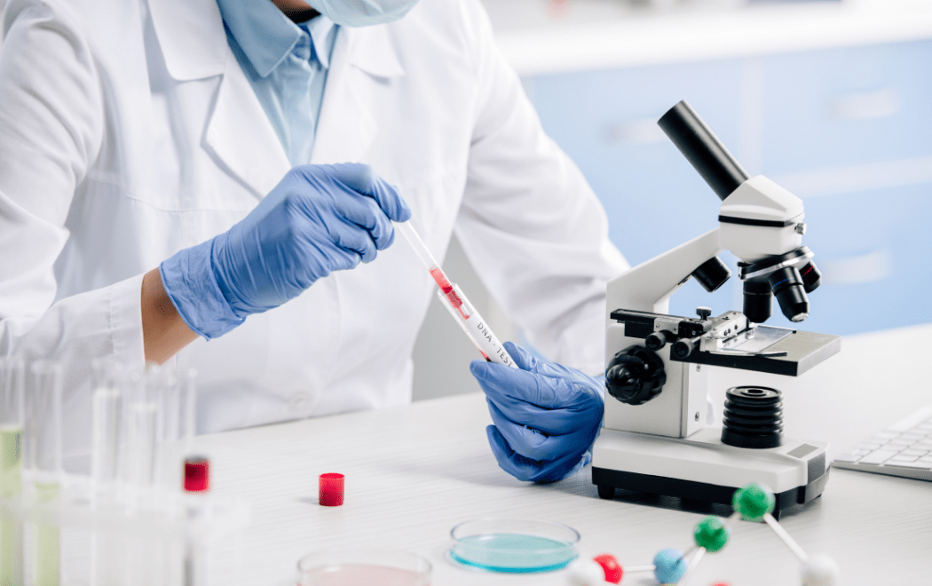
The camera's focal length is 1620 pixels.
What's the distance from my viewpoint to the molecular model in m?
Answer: 1.13
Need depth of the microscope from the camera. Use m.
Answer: 1.28
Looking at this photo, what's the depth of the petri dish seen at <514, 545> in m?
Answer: 1.20
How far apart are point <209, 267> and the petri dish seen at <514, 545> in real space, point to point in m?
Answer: 0.37
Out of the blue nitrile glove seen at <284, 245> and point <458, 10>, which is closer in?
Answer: blue nitrile glove seen at <284, 245>
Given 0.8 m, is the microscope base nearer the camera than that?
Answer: No
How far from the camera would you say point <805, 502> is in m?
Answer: 1.28
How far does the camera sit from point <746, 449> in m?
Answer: 1.29
